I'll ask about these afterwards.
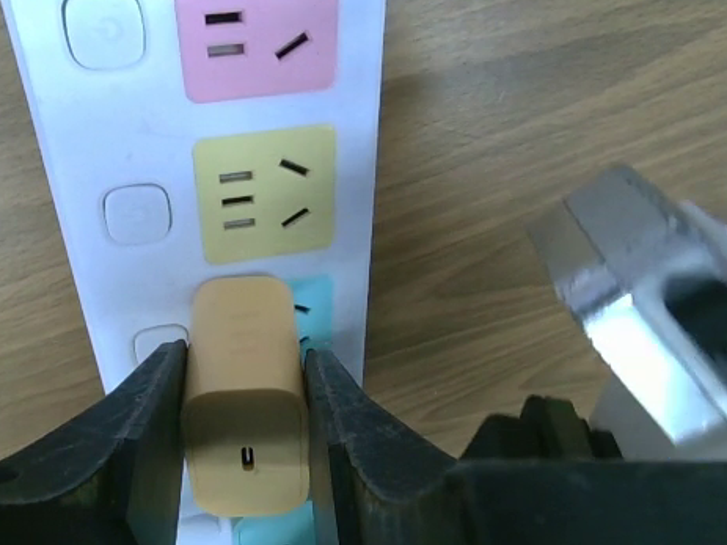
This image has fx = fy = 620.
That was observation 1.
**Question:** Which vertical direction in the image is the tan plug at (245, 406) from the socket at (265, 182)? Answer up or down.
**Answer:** Down.

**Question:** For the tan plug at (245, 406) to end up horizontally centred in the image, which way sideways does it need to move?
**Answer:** Right.

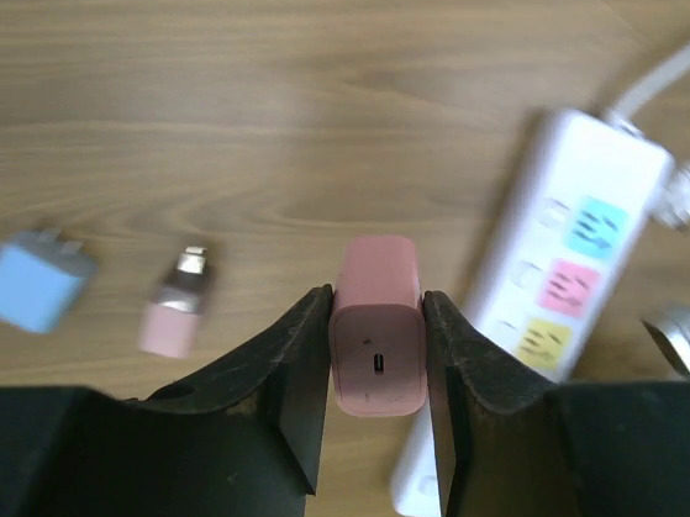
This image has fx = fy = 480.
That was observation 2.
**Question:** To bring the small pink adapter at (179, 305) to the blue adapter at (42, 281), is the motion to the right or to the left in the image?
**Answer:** Left.

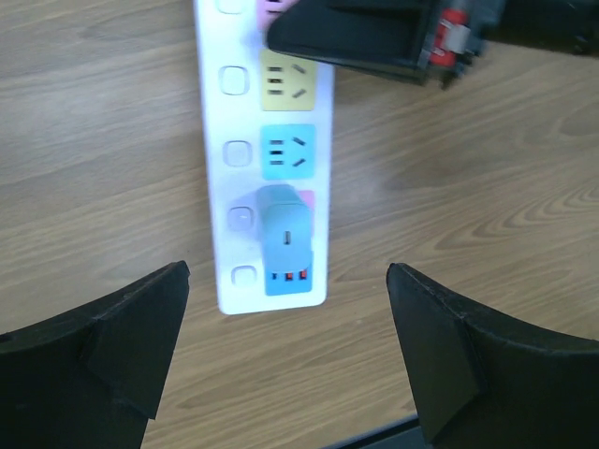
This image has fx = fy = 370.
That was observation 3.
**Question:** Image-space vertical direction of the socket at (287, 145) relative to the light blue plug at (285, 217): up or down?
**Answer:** Up.

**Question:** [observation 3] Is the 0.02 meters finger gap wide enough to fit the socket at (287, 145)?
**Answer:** Nope.

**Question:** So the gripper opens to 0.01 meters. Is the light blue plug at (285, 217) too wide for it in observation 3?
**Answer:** Yep.

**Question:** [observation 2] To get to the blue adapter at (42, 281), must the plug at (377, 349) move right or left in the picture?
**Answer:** Left.

